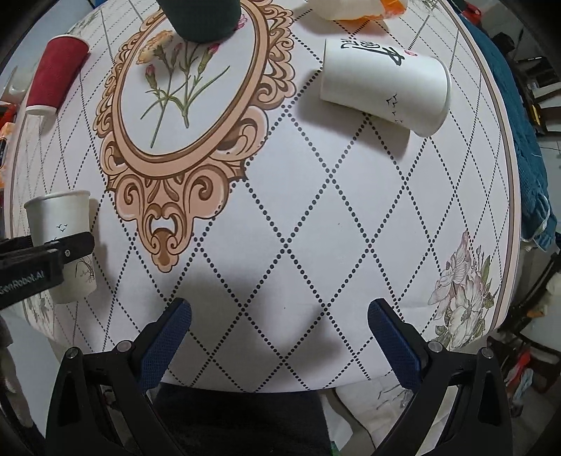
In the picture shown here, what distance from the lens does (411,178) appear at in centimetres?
16.3

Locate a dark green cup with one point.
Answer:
(202, 17)

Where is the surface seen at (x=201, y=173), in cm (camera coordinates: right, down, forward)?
(-6.2, -5.2, 16.2)

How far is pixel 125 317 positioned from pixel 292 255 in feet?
0.615

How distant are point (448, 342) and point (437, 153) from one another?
0.222 metres

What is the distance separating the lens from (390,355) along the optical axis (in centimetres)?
8.2

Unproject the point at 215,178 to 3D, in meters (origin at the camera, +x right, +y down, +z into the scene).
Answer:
(-0.050, -0.048, 0.162)

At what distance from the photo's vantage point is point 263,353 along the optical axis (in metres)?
0.180

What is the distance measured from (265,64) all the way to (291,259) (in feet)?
0.580

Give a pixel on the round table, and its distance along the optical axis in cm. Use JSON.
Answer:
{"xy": [315, 210], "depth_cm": 16.6}

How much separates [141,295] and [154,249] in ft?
0.169

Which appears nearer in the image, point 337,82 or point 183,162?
point 337,82

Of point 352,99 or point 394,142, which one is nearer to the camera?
point 352,99

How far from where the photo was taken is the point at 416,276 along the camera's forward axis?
0.568 feet

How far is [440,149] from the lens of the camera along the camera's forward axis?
0.521ft

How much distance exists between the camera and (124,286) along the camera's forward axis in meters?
0.172

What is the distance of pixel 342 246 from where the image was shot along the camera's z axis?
16.9 centimetres

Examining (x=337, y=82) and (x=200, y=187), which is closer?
(x=337, y=82)

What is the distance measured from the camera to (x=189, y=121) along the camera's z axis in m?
0.155
